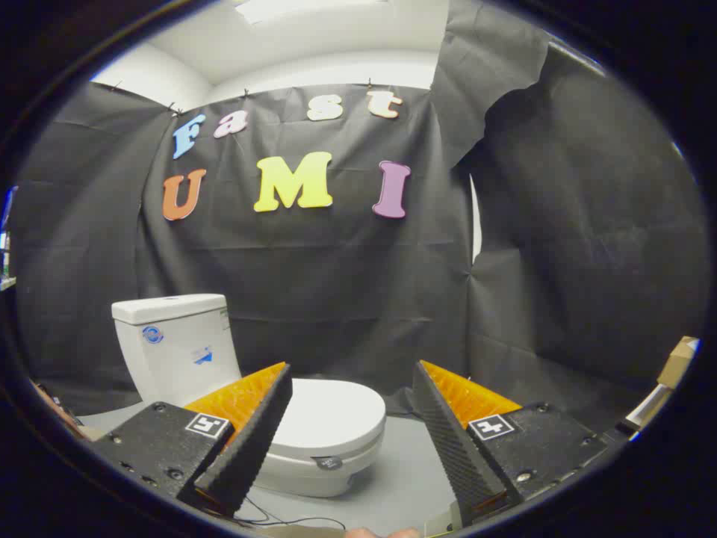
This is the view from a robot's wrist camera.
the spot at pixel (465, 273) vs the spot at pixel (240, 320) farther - The spot at pixel (240, 320)
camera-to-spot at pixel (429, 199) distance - 101.9 centimeters
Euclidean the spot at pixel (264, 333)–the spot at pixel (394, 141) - 131.9 centimeters
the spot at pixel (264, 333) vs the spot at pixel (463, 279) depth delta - 21.0 centimeters
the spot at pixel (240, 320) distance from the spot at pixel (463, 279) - 112.5 centimeters
